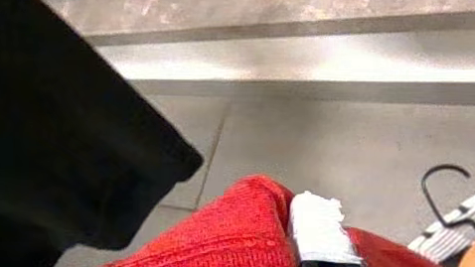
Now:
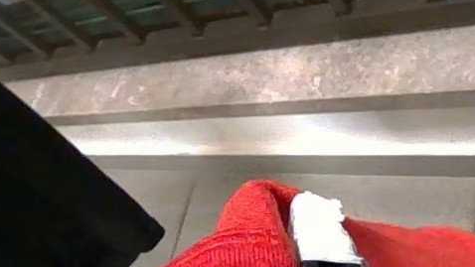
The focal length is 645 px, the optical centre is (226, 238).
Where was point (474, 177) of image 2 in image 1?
out of view
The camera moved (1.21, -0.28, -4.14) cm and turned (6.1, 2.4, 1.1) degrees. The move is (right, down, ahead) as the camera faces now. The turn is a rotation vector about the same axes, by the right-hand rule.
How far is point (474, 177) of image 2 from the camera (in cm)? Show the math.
Match in image 1: out of view, so can't triangulate
Estimated depth ≈ 98.2 cm
